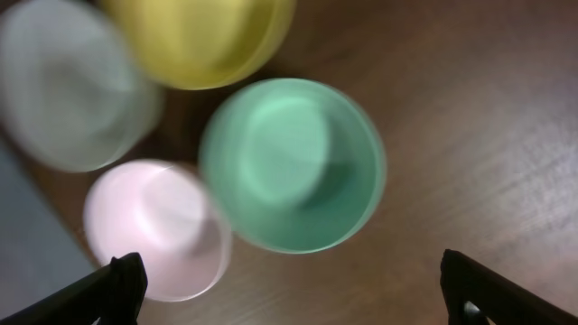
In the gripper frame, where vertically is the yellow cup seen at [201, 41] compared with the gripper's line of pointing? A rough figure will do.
Up 62 mm
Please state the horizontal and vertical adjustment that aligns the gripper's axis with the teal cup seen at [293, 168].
Right 5 mm; down 33 mm
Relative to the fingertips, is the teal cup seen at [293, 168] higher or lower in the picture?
Higher
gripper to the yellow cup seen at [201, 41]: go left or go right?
Left
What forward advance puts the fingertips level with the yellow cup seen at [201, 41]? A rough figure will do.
171 mm
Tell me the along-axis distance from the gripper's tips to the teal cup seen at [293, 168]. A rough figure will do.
143 mm
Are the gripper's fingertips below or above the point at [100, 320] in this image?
Above
